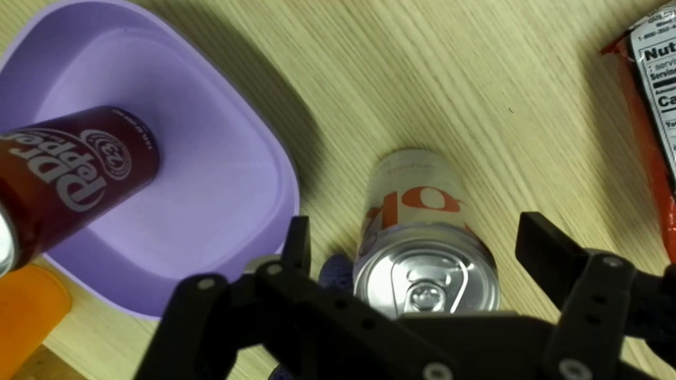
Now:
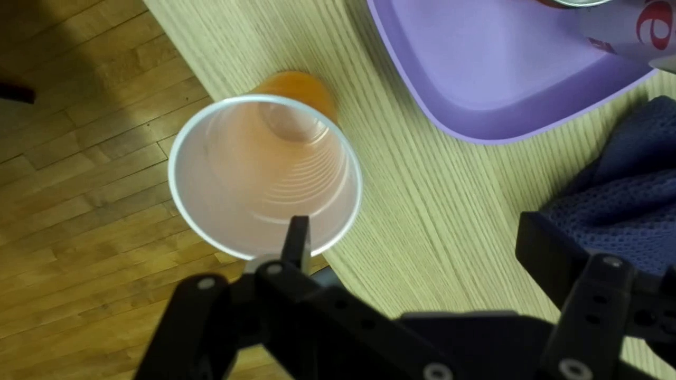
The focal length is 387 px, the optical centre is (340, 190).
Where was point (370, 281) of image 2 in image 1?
out of view
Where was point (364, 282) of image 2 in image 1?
out of view
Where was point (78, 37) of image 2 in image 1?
hidden
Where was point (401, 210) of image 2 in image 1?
hidden
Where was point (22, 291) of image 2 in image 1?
out of view
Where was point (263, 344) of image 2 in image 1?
on the gripper
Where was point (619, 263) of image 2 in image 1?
on the gripper
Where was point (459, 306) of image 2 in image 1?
out of view
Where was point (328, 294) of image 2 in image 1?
on the gripper
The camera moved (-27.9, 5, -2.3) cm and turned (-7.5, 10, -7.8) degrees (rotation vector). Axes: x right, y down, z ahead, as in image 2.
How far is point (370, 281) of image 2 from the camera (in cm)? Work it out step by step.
In image 1: out of view, so can't triangulate
Depth by eye: about 36.8 cm
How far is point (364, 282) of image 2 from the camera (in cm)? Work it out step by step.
In image 1: out of view, so can't triangulate
Depth by eye: about 36.9 cm
